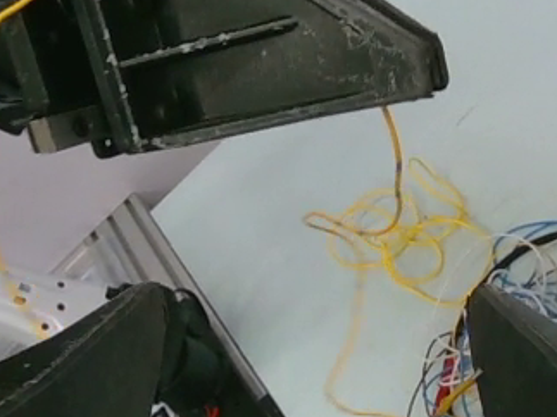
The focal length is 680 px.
quick check: pixel <140, 393> or pixel <297, 280> closer to cam?
=> Pixel <140, 393>.
quick check: pixel <335, 186> or pixel <466, 217> closer to cam?
=> Pixel <466, 217>.
quick check: pixel <38, 266> or pixel <181, 367> closer to cam?
=> Pixel <181, 367>.
